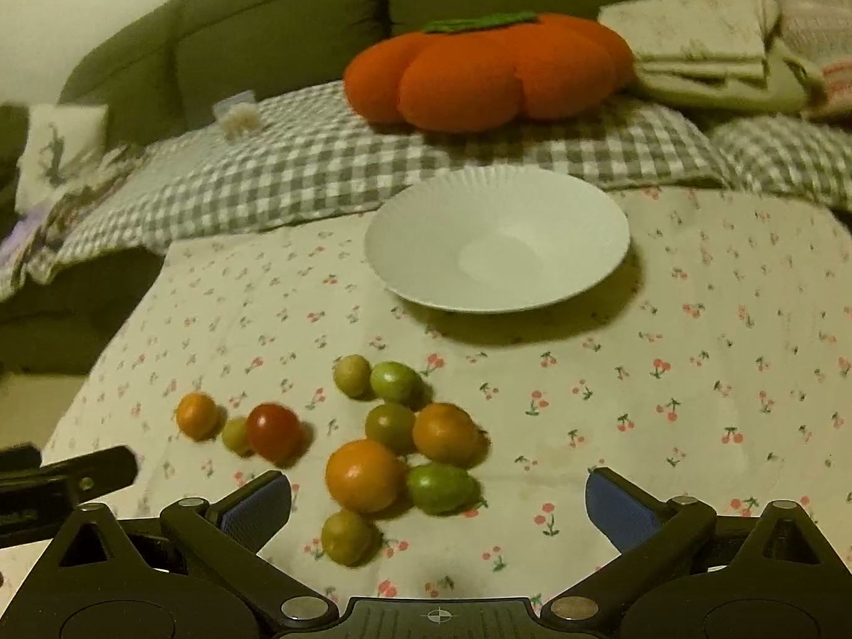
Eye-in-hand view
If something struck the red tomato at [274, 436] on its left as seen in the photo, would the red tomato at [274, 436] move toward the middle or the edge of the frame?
The middle.
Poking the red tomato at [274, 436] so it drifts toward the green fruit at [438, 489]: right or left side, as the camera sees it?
Left.
